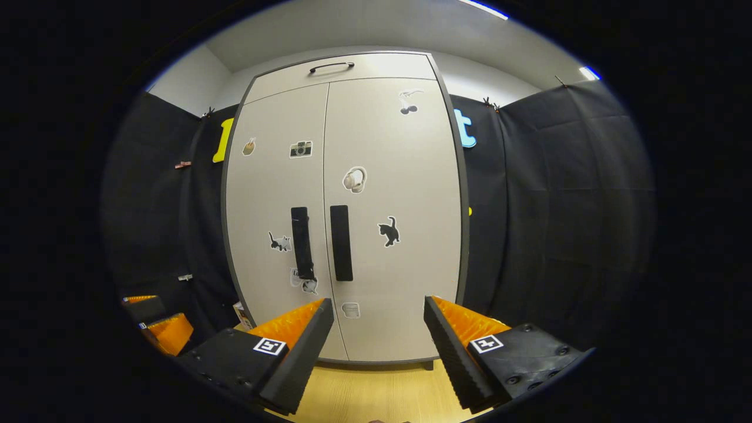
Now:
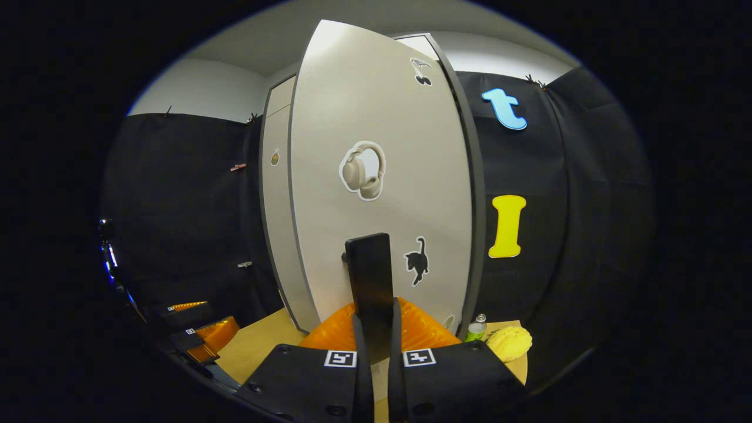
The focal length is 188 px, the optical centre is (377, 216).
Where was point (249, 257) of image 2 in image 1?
[189, 270]
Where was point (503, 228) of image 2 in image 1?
hidden
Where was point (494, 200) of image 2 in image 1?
hidden
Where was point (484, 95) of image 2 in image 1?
hidden
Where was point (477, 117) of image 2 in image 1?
hidden
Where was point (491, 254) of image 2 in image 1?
hidden
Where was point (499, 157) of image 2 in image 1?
hidden
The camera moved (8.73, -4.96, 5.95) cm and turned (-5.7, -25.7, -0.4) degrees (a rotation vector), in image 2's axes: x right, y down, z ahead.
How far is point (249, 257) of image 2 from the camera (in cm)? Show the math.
Same point in image 1: (189, 270)
Lens distortion: too large to triangulate
Estimated depth ≈ 78.0 cm
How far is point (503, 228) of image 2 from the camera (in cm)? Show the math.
Same point in image 1: hidden, so can't triangulate
Estimated depth ≈ 59.5 cm
